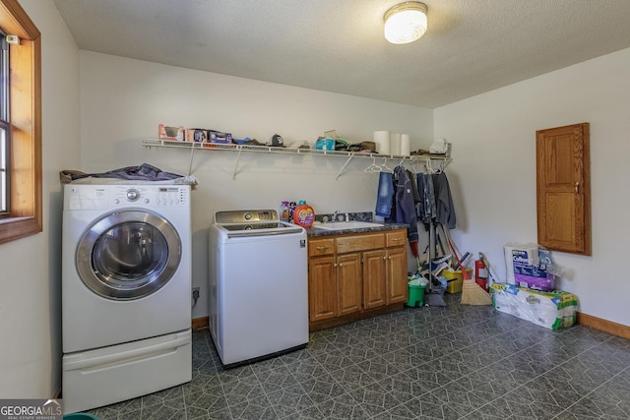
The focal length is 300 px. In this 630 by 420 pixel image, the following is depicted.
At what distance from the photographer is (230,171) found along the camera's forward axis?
2.88 m

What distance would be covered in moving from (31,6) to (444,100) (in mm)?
3881

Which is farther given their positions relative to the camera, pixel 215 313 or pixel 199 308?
pixel 199 308

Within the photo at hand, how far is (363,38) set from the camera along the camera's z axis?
7.39 feet

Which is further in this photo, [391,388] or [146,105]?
[146,105]

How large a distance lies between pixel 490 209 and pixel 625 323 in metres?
1.50

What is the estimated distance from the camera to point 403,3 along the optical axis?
1831 millimetres

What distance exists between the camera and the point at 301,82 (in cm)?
310

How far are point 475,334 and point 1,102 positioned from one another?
135 inches

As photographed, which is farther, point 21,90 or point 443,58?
point 443,58

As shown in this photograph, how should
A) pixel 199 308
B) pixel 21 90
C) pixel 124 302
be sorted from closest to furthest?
1. pixel 21 90
2. pixel 124 302
3. pixel 199 308

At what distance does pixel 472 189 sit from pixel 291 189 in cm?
228

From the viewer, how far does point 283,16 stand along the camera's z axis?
196cm

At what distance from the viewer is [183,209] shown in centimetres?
194

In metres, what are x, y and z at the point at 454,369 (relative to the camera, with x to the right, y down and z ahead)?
(0.96, 1.09, 2.06)

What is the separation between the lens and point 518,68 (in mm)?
2848

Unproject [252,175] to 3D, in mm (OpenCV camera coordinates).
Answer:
(-622, -343, 2984)

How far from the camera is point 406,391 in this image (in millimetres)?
1839

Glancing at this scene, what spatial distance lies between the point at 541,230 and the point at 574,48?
164cm

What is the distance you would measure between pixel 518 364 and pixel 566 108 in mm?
2371

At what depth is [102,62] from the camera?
95.7 inches

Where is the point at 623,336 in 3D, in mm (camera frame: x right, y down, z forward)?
(2571, 1058, 2500)

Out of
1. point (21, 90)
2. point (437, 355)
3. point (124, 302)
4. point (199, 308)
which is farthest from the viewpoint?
point (199, 308)
